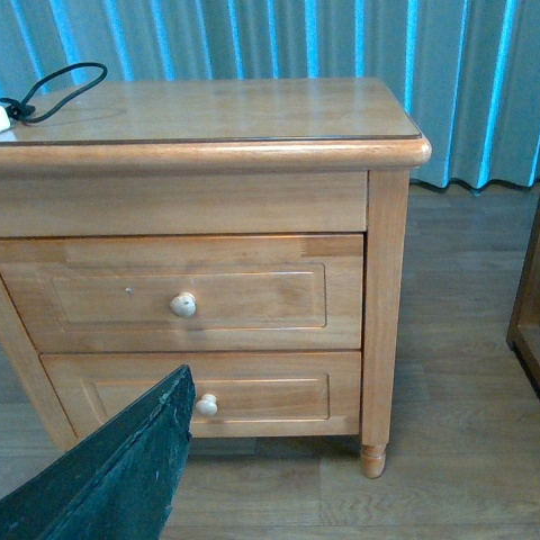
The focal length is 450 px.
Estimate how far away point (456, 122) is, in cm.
156.5
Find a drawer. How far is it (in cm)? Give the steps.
Pixel: (88, 295)
Edges: (11, 296), (361, 291)
Size in the image = sqrt((361 - 11)^2 + (296 - 291)^2) = 350 px
Physical size: about 37.1 cm
Distance = focal length * physical size / size in the image = 450 * 37.1 / 350 = 47.7 cm
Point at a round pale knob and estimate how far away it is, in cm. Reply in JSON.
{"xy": [182, 304], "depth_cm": 45.7}
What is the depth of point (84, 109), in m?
0.51
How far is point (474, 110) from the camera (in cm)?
153.2
